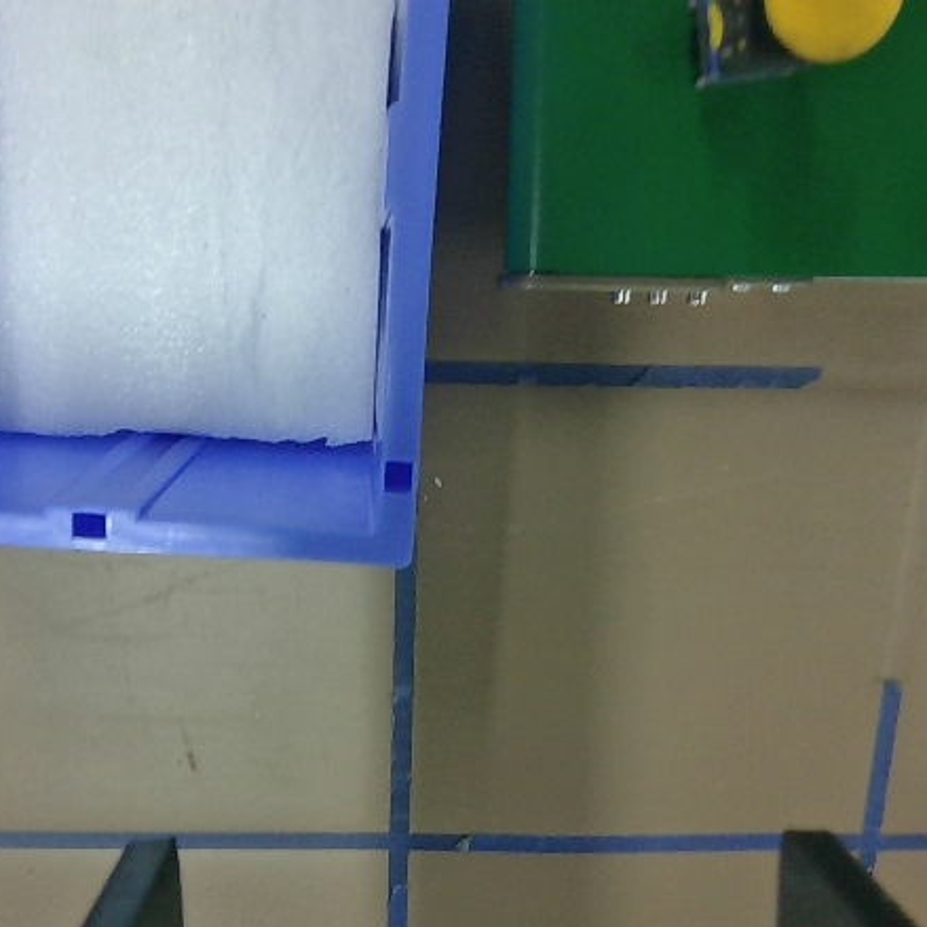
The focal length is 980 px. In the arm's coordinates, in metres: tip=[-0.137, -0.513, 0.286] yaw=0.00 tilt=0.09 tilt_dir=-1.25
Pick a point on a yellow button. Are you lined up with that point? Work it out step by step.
Yellow button: at (847, 41)
Spot straight below the gripper: (408, 507)
Offset right in the picture ≈ 0.131 m
Offset up in the picture ≈ 0.165 m
Picture right, in the arm's axes = (cos(yaw), sin(yaw)) = (cos(0.00), sin(0.00)) = (1.000, 0.000)
Picture up, in the arm's axes = (-sin(yaw), cos(yaw)) = (0.000, 1.000)
Move = offset right * picture right + offset up * picture up = 0.131 * (1.000, 0.000) + 0.165 * (0.000, 1.000) = (0.131, 0.165) m
Goal = tip + move = (-0.137, -0.513) + (0.131, 0.165) = (-0.006, -0.348) m
Distance to move = sqrt(0.131^2 + 0.165^2) = 0.211 m
Lined up (within 0.02 m)? 0.211 >= 0.02, so no
